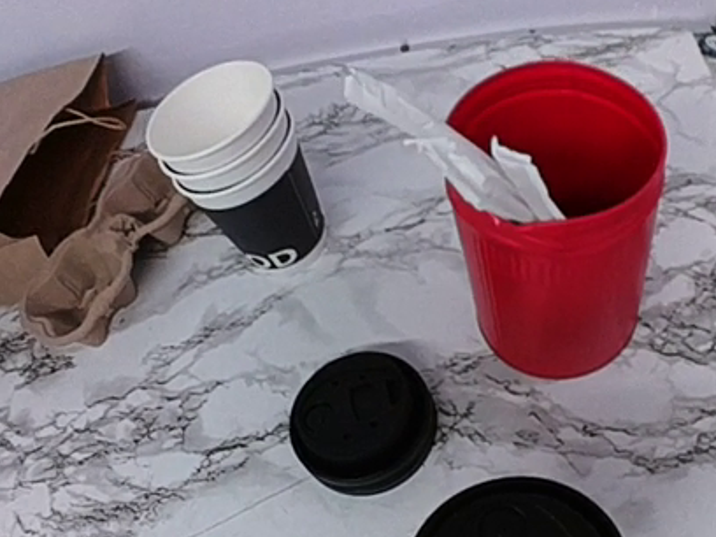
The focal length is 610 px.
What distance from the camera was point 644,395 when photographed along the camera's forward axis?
1.067ft

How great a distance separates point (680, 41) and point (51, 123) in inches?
23.22

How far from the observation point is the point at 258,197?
0.374 m

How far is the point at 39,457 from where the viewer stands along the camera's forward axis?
42.5 centimetres

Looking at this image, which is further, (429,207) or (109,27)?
(109,27)

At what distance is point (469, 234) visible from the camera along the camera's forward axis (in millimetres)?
274

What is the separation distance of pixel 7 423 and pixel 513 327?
424 mm

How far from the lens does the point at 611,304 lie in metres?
0.285

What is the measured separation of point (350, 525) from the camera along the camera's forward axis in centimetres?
33.2

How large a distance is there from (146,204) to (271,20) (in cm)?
23.0

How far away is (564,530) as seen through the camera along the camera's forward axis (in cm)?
19.4

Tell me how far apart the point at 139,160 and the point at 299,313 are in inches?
8.95

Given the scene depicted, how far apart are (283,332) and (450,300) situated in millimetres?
119

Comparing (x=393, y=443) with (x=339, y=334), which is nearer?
(x=393, y=443)

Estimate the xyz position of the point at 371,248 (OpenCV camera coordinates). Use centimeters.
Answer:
(1.0, -1.5, 44.4)

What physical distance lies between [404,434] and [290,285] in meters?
0.161

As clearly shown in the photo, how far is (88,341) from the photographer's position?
464 millimetres

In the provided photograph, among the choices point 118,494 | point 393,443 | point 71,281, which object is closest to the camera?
point 393,443

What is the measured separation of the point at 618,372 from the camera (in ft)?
1.110

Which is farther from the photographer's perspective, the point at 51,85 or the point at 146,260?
the point at 51,85

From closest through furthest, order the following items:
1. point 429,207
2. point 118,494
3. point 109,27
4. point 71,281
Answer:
point 118,494
point 429,207
point 71,281
point 109,27

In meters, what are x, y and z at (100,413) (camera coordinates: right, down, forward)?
(-0.200, 0.108, 0.431)

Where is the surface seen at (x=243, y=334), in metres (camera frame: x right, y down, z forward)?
(-0.084, 0.047, 0.434)
